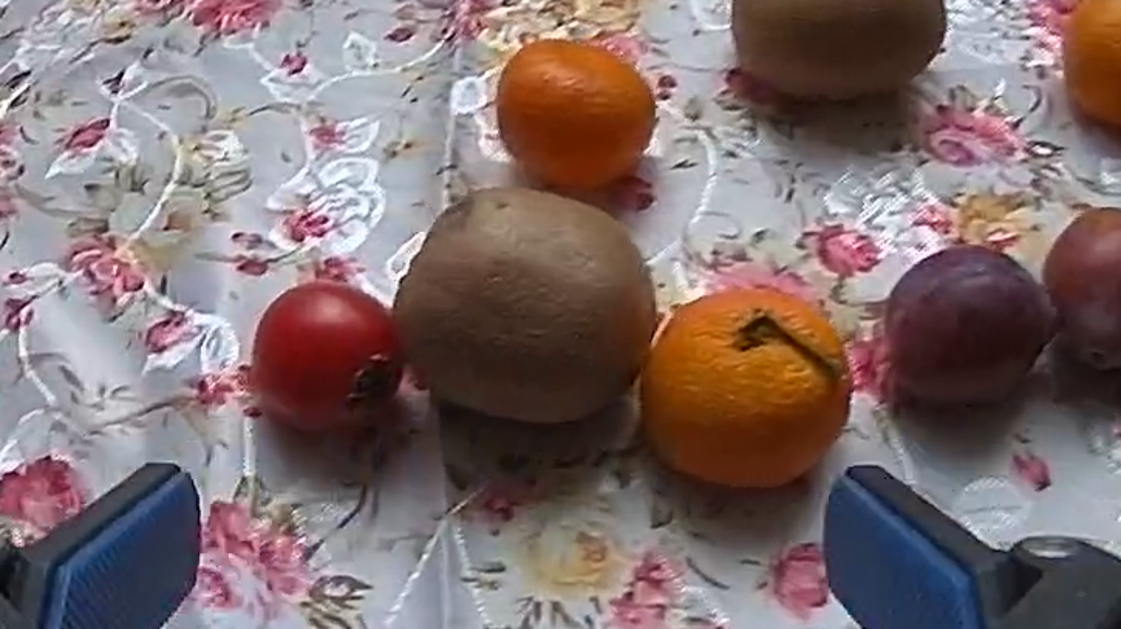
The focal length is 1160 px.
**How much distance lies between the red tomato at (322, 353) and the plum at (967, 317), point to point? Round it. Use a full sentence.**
A straight line from the red tomato at (322, 353) to the plum at (967, 317) would be 14 cm long.

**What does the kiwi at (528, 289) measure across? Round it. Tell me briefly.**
In reality, the kiwi at (528, 289) is 5 cm wide.

